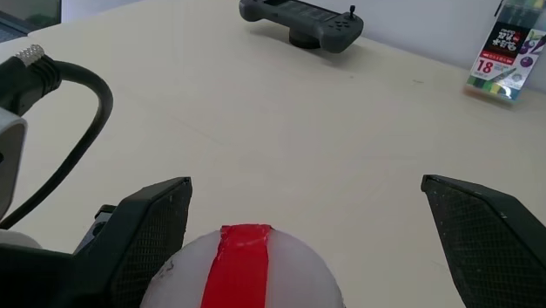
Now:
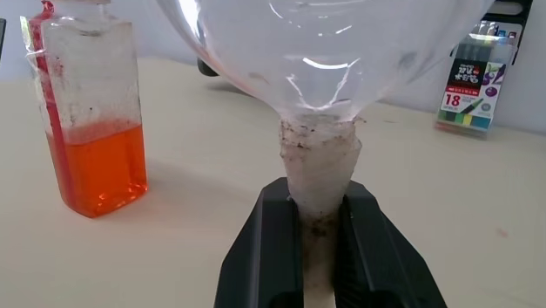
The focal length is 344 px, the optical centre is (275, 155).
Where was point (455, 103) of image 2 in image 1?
[486, 70]
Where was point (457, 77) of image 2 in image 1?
[495, 42]
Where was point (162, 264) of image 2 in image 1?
[205, 221]
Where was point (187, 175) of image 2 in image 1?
[225, 139]
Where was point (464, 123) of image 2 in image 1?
[492, 92]
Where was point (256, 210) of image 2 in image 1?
on the gripper
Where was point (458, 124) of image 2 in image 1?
[486, 91]
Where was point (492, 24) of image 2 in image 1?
out of view
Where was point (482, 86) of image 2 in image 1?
[519, 55]
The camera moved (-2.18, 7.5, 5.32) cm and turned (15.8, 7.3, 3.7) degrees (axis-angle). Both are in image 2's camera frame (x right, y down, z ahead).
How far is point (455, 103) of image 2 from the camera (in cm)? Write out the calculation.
In image 1: (486, 70)
Lens distortion: small
With the camera's turn undone = (486, 70) rotated by (-15.8, -7.3, -3.7) degrees = (422, 158)
Disparity in y = 158 − 103 = 55 px
Pixels from centre = 158 − 155 = 3 px
Depth = (focal length × move down − pixels from centre × move ahead) ÷ disparity = (344 × 7.5 − 3 × 5.32) ÷ 55 = (2580 − 15.96) ÷ 55 = 2564.04 ÷ 55 = 46.6 cm
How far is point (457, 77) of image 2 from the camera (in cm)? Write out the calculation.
In image 1: (495, 42)
Lens distortion: small
With the camera's turn undone = (495, 42) rotated by (-15.8, -7.3, -3.7) degrees = (424, 134)
Disparity in y = 134 − 77 = 57 px
Pixels from centre = 134 − 155 = -21 px
Depth = (focal length × move down − pixels from centre × move ahead) ÷ disparity = (344 × 7.5 − (-21) × 5.32) ÷ 57 = (2580 − (-111.72)) ÷ 57 = 2691.72 ÷ 57 = 47.2 cm
